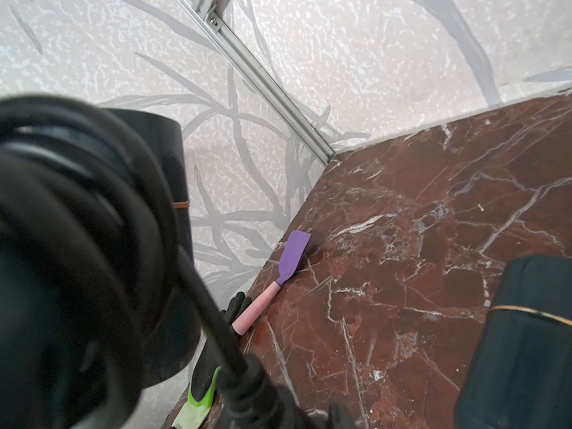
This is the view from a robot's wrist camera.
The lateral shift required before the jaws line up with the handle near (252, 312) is 2.1 in to the left.
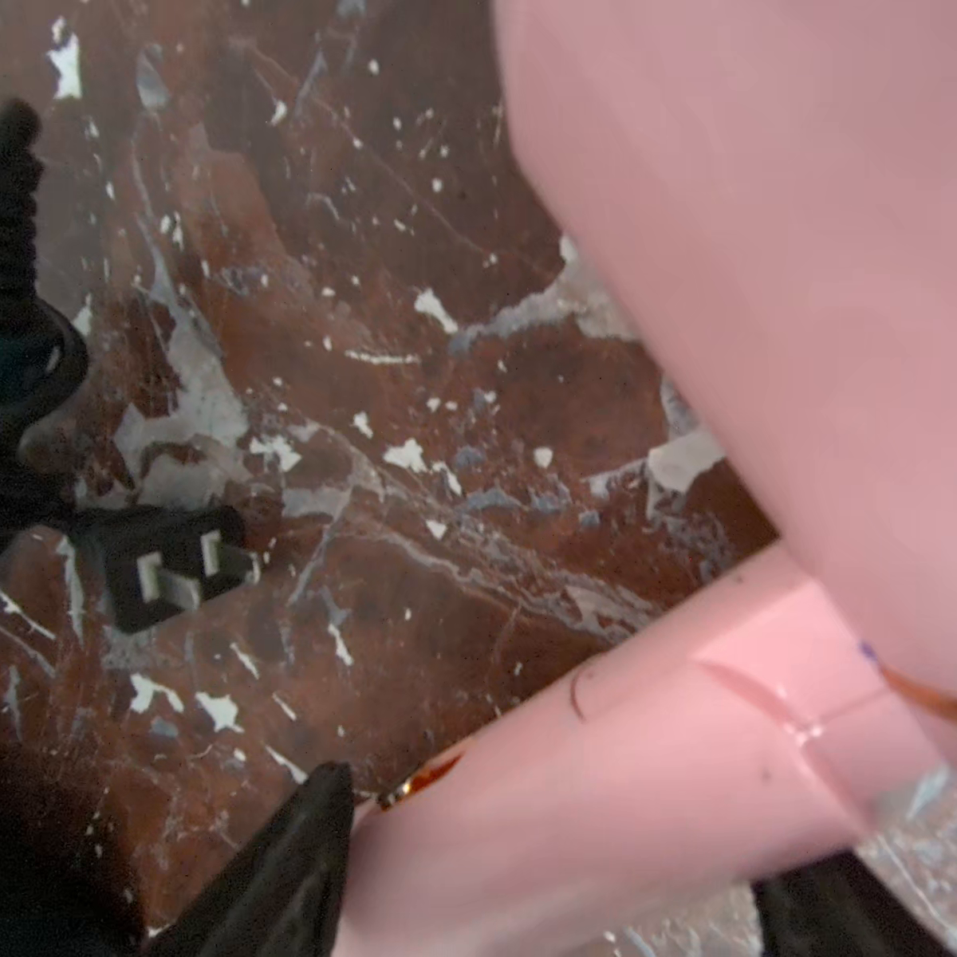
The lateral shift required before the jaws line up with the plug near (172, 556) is 3.0 in to the left.
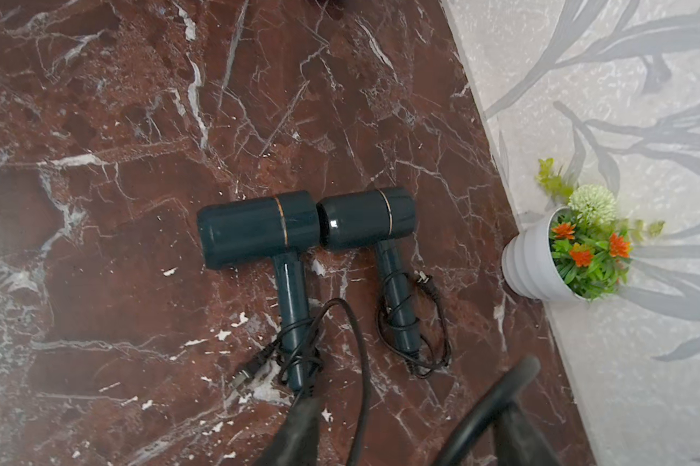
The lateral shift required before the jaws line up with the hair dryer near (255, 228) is 6.2 in to the left.
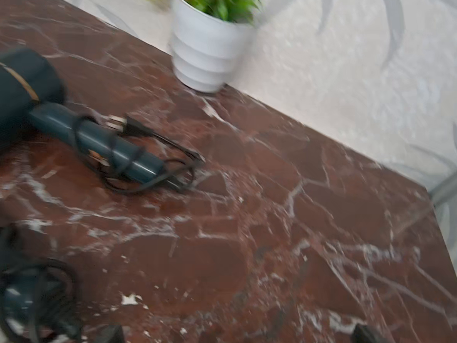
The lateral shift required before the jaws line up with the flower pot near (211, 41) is 1.5 in to the left.
